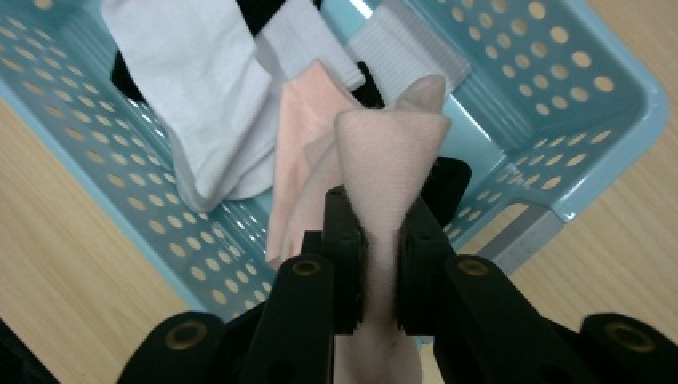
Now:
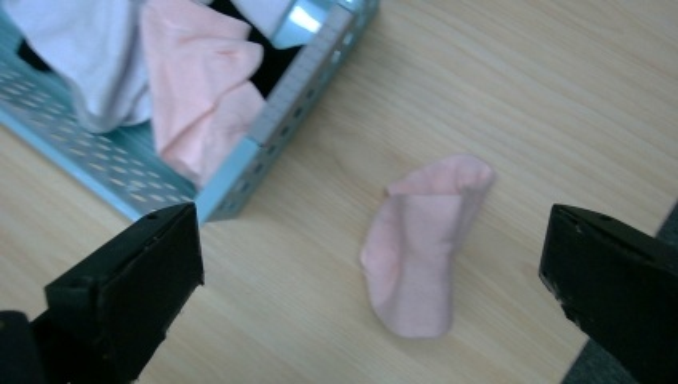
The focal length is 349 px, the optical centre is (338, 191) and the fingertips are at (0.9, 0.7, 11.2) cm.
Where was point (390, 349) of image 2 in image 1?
out of view
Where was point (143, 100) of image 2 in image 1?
[252, 174]
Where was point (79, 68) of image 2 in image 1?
[185, 120]
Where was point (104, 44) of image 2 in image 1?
[226, 112]
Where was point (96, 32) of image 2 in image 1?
[216, 89]
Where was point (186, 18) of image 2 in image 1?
[331, 112]
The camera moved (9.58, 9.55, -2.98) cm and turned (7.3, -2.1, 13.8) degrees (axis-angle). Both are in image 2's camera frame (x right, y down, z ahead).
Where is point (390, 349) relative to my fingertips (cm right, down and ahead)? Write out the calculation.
Match in image 1: out of view, so can't triangulate
Depth ≈ 23.6 cm
Right of the camera = (x - centre x) * depth / focal length = (390 - 338) * 23.6 / 349 = 3.5 cm
Down from the camera = (y - centre y) * depth / focal length = (349 - 191) * 23.6 / 349 = 10.7 cm
Offset = (right, down, depth) - fingertips = (3.5, 10.7, 23.6) - (0.9, 0.7, 11.2) = (2.6, 10.0, 12.4) cm
Between the fingers? no
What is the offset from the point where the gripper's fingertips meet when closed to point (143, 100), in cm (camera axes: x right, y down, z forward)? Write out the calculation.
Match in image 1: (252, 174)
Lens distortion: small
Without the rotation = (252, 174) rotated by (-7.3, 2.1, -13.8) degrees = (269, 238)
Disparity in y = 238 - 100 = 138 px
Pixels from centre = 238 - 191 = 47 px
Depth = (focal length * move down - pixels from centre * move ahead) / disparity = (349 * 9.55 - 47 * (-2.98)) / 138 = (3332.95 - (-140.06)) / 138 = 3473.01 / 138 = 25.2 cm
Right of the camera ≈ -14.3 cm
Down from the camera ≈ -6.7 cm
Offset = (right, down, depth) - fingertips = (-14.3, -6.7, 25.2) - (0.9, 0.7, 11.2) = (-15.2, -7.4, 14.0) cm
Between the fingers? no
